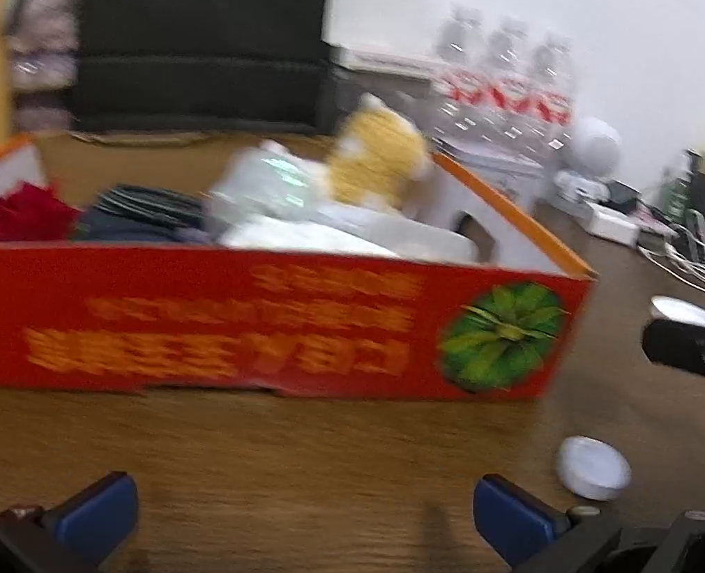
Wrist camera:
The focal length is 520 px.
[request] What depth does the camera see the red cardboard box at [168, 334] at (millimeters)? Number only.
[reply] 188
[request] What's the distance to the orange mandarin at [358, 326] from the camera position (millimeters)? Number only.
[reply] No orange mandarin in this image
